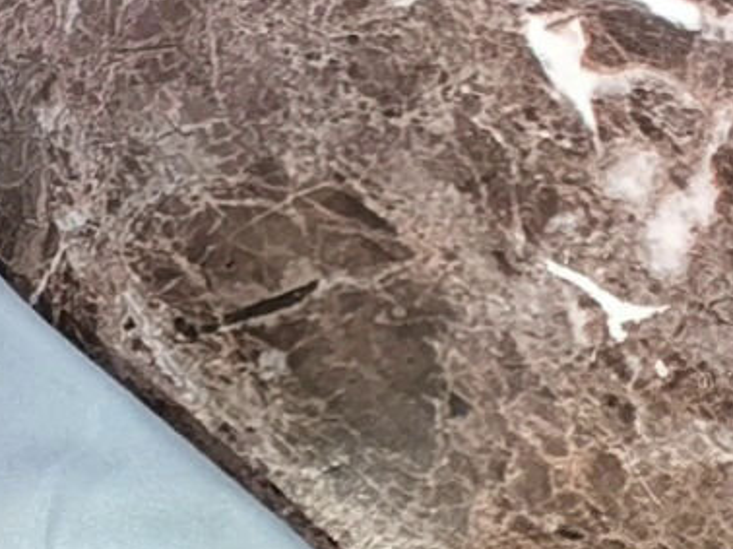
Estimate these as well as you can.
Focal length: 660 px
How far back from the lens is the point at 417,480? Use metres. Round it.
0.09
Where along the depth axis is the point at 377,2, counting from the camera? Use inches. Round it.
4
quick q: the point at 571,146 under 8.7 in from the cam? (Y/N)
Y.
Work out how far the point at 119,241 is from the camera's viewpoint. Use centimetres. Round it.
11
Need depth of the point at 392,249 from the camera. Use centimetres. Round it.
10
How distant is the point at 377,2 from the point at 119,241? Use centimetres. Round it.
6
